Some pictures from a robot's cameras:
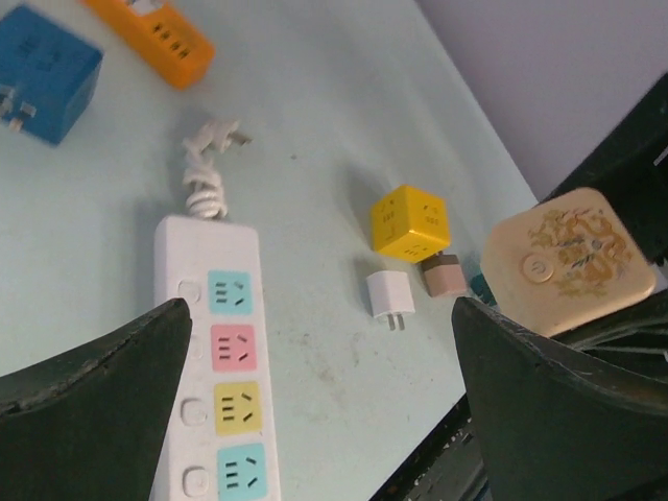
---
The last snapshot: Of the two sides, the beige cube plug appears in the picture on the right.
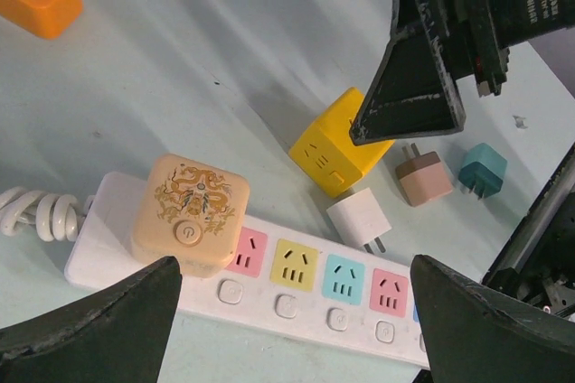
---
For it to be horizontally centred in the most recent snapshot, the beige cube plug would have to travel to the right.
